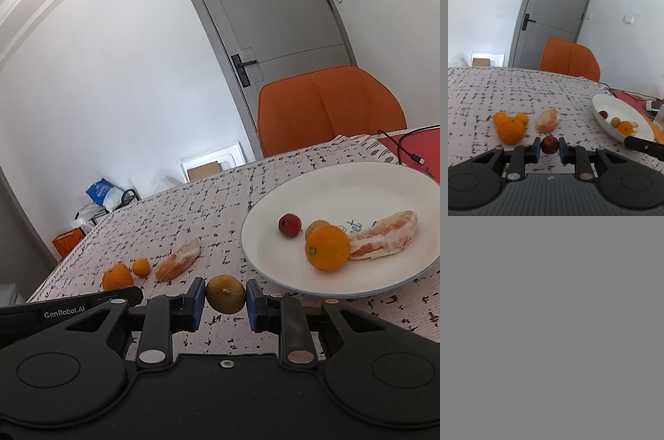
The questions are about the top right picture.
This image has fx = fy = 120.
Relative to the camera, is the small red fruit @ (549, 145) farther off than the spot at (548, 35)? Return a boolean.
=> false
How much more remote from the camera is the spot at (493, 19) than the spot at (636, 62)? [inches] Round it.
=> 10
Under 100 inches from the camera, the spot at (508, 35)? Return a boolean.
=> true
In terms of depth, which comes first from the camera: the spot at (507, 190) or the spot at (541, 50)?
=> spot at (507, 190)
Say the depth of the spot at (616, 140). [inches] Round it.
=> 10
